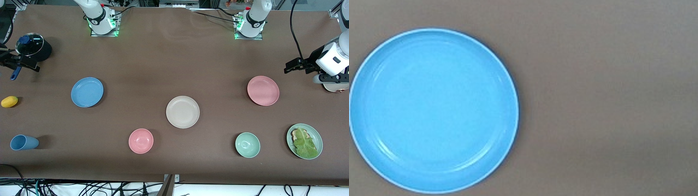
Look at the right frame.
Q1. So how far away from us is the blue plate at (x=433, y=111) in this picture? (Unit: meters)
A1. 0.562

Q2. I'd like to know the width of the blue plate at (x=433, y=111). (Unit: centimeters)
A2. 20.2

